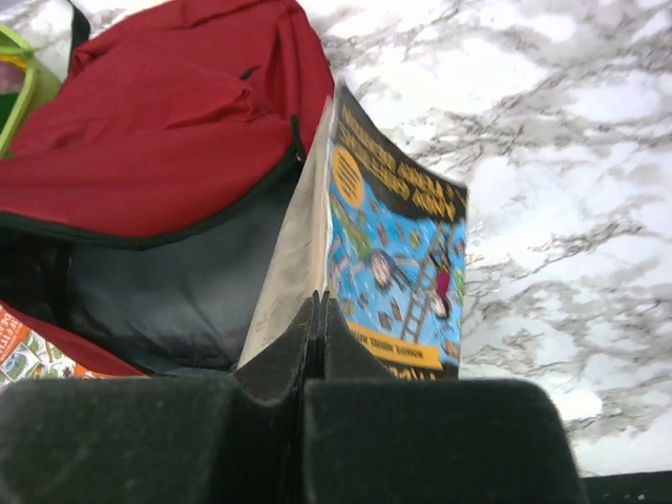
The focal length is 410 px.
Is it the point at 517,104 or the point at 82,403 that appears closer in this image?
the point at 82,403

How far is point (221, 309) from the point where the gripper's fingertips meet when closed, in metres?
0.28

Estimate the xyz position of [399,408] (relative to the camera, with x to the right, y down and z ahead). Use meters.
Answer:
(0.005, 0.012, 0.033)

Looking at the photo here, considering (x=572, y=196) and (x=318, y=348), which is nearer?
(x=318, y=348)

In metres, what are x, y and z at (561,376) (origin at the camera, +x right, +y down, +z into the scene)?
(0.202, 0.111, 0.371)

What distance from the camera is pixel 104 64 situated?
1.280ft

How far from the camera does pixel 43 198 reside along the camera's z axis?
0.839ft

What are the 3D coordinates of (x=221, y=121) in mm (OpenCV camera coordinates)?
(-96, -109, 336)

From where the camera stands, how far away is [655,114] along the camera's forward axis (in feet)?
1.26

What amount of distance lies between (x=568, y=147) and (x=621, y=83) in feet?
0.26

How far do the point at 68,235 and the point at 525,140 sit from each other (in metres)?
0.40

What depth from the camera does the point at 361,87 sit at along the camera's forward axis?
1.485 feet

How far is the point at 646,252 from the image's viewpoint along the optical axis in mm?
369

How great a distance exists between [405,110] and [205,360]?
0.33 meters

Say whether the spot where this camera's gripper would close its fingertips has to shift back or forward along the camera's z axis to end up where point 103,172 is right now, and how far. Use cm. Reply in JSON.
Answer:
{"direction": "forward", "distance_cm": 13.2}

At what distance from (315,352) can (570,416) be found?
0.36 meters

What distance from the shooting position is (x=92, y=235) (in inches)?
10.08

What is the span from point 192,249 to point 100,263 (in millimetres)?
110

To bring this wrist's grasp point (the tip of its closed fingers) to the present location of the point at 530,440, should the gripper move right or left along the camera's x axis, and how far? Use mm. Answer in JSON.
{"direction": "right", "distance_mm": 21}

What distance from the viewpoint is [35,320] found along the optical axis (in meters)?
0.34

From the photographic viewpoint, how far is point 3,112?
18.83 inches

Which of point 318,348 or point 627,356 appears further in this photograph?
point 627,356

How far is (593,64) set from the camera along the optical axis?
402 millimetres

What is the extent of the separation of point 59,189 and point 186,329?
0.606 ft

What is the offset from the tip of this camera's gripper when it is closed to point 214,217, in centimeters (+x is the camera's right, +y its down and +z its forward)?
(-8.8, -4.7, 16.3)

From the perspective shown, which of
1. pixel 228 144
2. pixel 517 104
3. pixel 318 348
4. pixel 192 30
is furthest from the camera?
pixel 192 30

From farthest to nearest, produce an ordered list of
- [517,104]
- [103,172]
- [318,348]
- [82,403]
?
[517,104] → [103,172] → [318,348] → [82,403]
